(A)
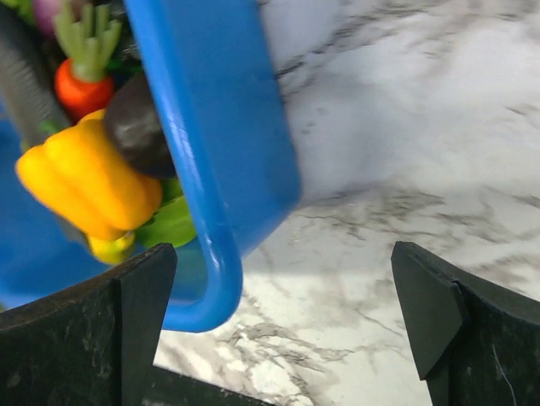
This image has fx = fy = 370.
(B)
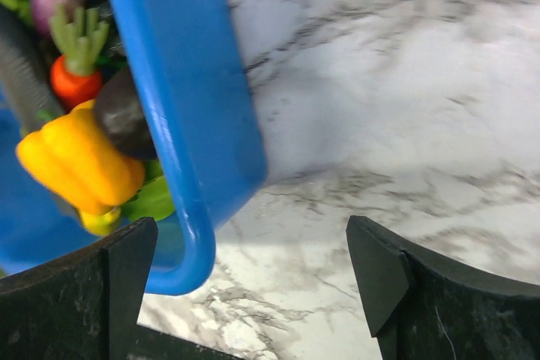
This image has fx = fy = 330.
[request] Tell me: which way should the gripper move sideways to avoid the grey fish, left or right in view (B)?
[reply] right
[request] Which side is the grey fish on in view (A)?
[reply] left
